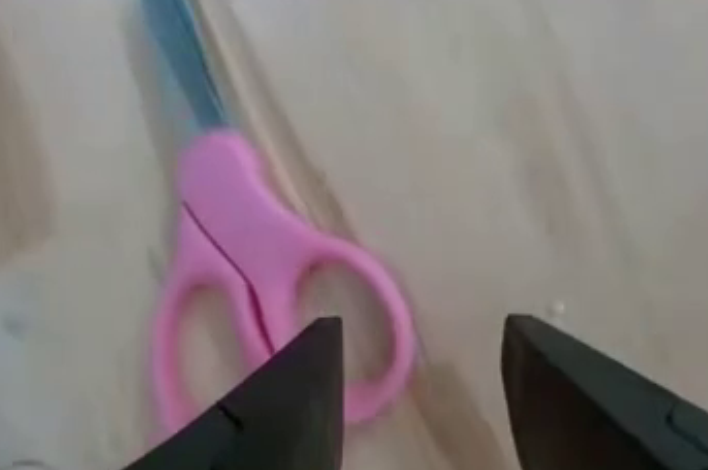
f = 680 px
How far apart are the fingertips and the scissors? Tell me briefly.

Roughly 2.1 inches.

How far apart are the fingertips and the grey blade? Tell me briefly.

Roughly 4.1 inches.

